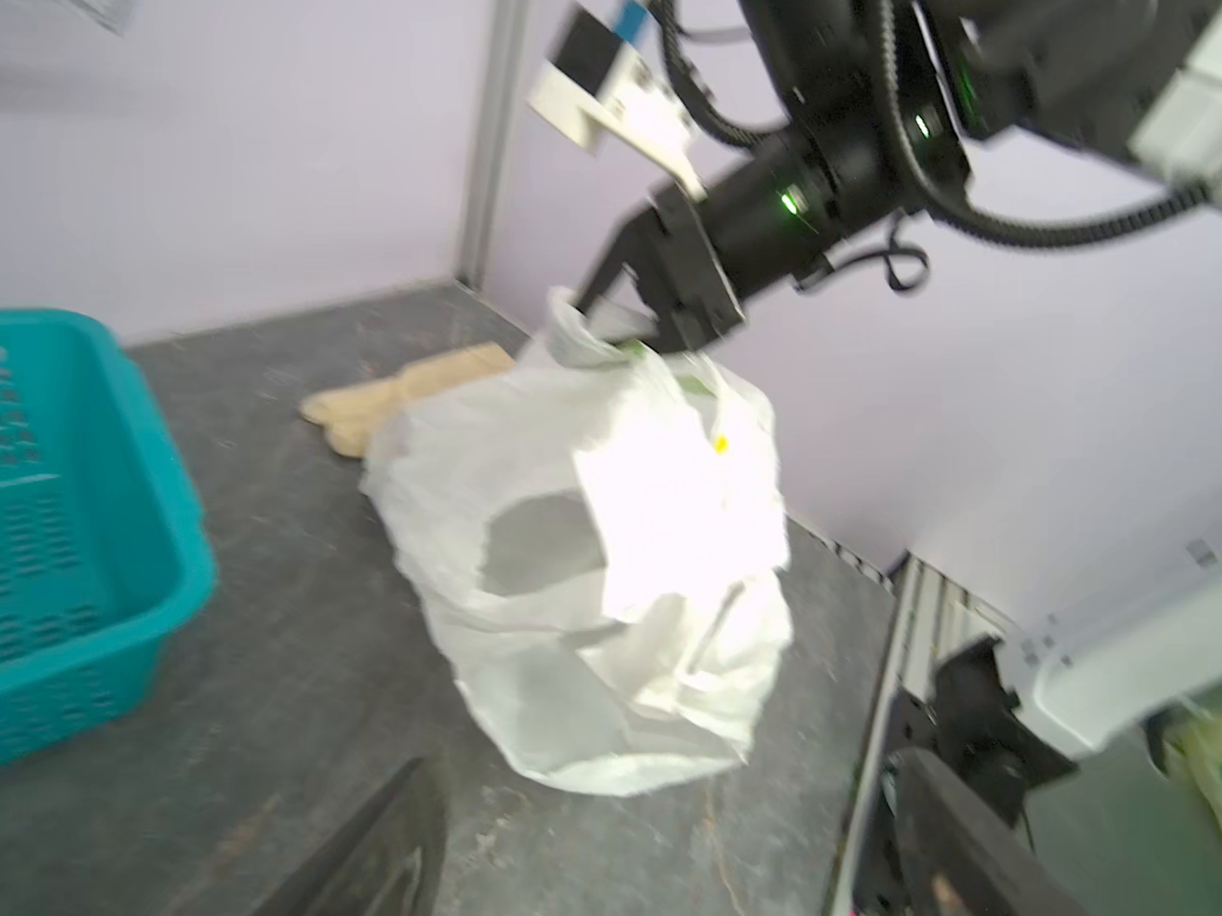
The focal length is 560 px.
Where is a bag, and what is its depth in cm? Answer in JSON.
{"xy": [608, 480], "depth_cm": 22.8}
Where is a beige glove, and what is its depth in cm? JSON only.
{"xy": [352, 410], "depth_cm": 52.8}
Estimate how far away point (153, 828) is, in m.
0.283
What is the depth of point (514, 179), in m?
0.767
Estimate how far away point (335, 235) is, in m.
0.648
